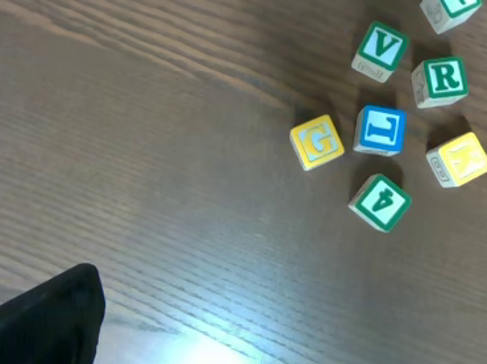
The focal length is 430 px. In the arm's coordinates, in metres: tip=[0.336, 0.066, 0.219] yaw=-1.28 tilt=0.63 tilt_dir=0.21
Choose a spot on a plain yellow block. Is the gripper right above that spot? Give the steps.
Plain yellow block: at (315, 138)
Going straight down, the gripper lands at: (283, 237)
Error right in the picture ≈ 0.020 m
Error up in the picture ≈ 0.070 m
Picture right, in the arm's axes = (cos(yaw), sin(yaw)) = (cos(-1.28), sin(-1.28)) = (0.287, -0.958)
Picture up, in the arm's axes = (-sin(yaw), cos(yaw)) = (0.958, 0.287)
Move = error right * picture right + error up * picture up = 0.020 * (0.287, -0.958) + 0.070 * (0.958, 0.287) = (0.073, 0.001) m
Target = tip + move = (0.336, 0.066) + (0.073, 0.001) = (0.409, 0.067) m
Length of the move = sqrt(0.073^2 + 0.001^2) = 0.073 m
Lined up (within 0.02 m)? 0.073 >= 0.02, so no
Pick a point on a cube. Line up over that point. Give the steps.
Cube: at (382, 203)
Going straight down, the gripper lands at: (283, 237)
Error right in the picture ≈ 0.066 m
Error up in the picture ≈ 0.026 m
Picture right, in the arm's axes = (cos(yaw), sin(yaw)) = (cos(-1.28), sin(-1.28)) = (0.287, -0.958)
Picture up, in the arm's axes = (-sin(yaw), cos(yaw)) = (0.958, 0.287)
Move = error right * picture right + error up * picture up = 0.066 * (0.287, -0.958) + 0.026 * (0.958, 0.287) = (0.044, -0.056) m
Target = tip + move = (0.336, 0.066) + (0.044, -0.056) = (0.380, 0.010) m
Length of the move = sqrt(0.044^2 + (-0.056)^2) = 0.071 m
Lined up before the move (within 0.02 m)? 0.071 >= 0.02, so no
